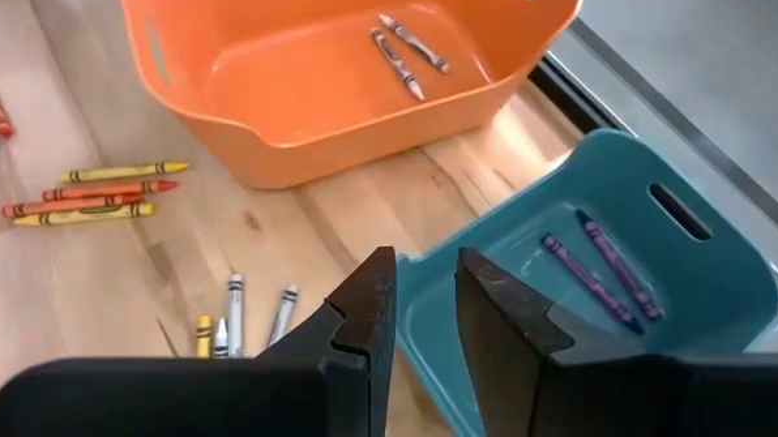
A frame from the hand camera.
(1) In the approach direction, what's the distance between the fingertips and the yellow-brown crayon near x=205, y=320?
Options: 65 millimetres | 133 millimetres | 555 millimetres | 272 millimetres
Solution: 133 millimetres
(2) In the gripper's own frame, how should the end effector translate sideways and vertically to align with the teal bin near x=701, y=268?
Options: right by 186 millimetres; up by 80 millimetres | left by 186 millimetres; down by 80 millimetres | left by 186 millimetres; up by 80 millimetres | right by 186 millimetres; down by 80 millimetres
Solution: right by 186 millimetres; down by 80 millimetres
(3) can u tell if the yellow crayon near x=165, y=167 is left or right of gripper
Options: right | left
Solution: left
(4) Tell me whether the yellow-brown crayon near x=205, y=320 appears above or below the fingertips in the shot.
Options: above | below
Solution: below
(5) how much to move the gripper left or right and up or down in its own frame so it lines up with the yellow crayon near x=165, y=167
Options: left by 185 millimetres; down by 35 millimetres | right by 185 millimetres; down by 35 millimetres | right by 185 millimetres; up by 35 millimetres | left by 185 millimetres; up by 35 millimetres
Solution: left by 185 millimetres; down by 35 millimetres
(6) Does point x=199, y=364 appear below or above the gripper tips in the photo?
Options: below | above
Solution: below
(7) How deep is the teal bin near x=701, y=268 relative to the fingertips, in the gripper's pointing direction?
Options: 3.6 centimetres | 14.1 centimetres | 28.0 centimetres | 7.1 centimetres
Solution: 14.1 centimetres
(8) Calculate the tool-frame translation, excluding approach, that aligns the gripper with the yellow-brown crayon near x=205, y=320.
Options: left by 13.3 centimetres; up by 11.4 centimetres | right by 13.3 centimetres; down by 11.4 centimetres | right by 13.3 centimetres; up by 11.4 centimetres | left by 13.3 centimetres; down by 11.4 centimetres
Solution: left by 13.3 centimetres; down by 11.4 centimetres
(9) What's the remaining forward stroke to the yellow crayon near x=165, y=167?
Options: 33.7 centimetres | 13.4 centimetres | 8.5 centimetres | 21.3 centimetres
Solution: 21.3 centimetres
